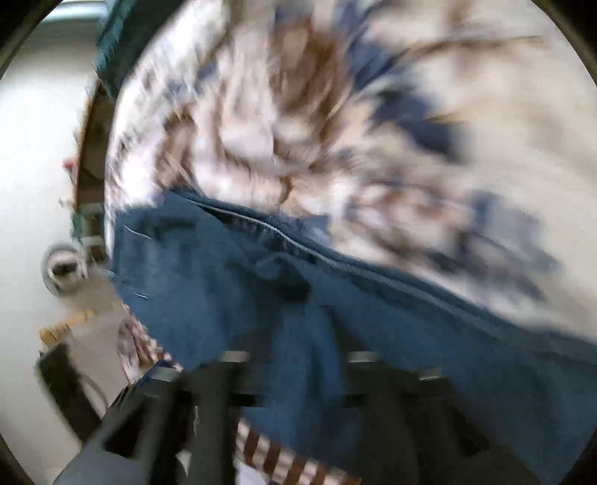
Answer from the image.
The spot at (x=215, y=403) vs the spot at (x=274, y=303): is the first one nearer the camera? True or false?
true
From where this photo was taken, how far away is the spot at (x=399, y=143)?
approximately 129 mm
How far off is the spot at (x=215, y=403) from the spot at (x=330, y=288)?
approximately 120 mm
